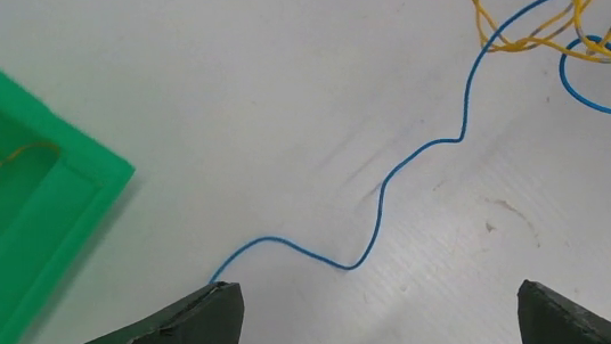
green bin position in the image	(18,261)
